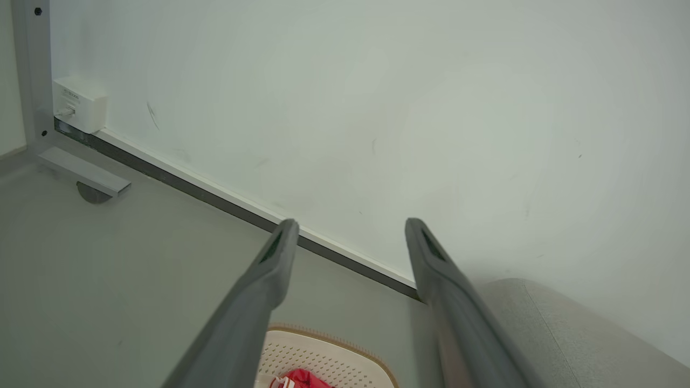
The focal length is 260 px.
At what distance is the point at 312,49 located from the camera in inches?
19.53

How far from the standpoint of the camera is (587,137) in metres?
0.545

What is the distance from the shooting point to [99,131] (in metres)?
0.601

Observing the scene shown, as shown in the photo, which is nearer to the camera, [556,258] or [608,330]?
[608,330]

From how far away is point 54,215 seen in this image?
491mm

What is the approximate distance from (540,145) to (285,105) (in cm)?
55.9

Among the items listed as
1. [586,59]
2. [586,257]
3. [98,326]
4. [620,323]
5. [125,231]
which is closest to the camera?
[98,326]

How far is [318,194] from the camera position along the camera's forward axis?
0.677 m

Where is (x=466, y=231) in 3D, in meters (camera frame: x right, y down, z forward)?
(0.328, 0.072, 0.709)

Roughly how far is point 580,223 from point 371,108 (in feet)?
2.045

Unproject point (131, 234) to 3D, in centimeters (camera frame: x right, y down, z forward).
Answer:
(-45.2, 6.4, 54.7)

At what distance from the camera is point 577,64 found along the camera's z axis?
47.3cm

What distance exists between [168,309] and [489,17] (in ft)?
2.580

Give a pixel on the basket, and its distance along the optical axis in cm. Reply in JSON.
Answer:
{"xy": [329, 358], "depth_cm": 46.9}

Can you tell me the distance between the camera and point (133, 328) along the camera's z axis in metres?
0.436

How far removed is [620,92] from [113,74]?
1.043 metres

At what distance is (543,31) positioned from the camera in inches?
17.74

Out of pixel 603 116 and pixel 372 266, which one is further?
pixel 372 266
